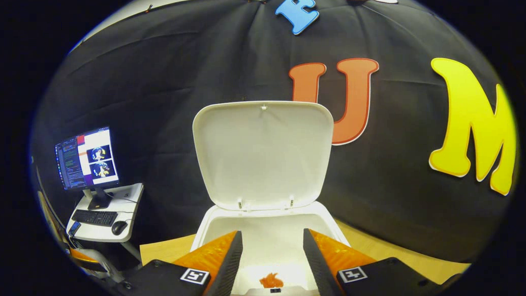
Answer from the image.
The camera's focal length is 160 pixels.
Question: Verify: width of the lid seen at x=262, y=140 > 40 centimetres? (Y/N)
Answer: N

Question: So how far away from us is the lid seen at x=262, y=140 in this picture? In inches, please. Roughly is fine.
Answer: 9 inches

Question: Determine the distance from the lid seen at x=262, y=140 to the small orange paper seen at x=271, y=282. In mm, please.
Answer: 416 millimetres

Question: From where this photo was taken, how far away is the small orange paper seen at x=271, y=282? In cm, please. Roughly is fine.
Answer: 32 centimetres

